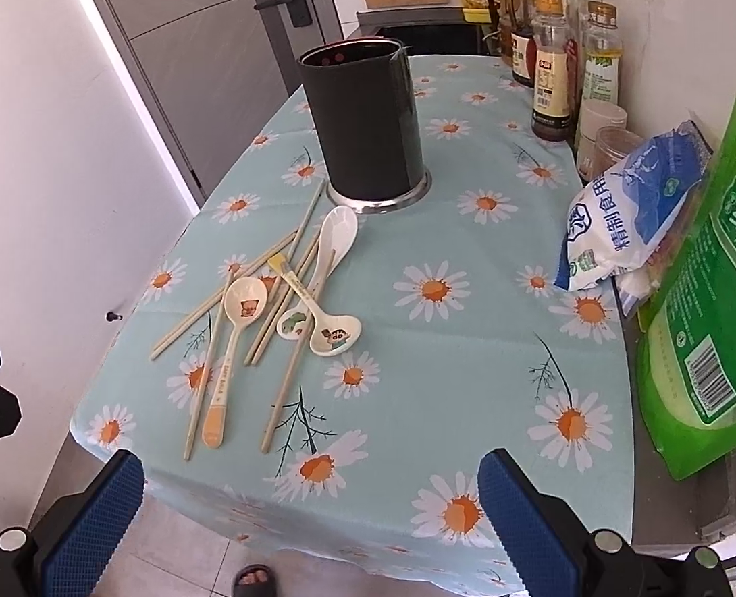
[request] How much further from the camera does point (82, 191) appear to be than point (601, 208)? Give it in cm.
[reply] around 98.4 centimetres
[request] How much further from the camera does point (429, 479) appear to be than point (487, 463)? Give it in cm.
[reply] around 13.7 centimetres
[request] How much further from the camera does point (132, 275) appear to be than point (390, 305)? Give it in cm.
[reply] around 127.3 centimetres
[request] Give me the depth of point (657, 298). Give it in cm.
[reply] around 27.0 centimetres
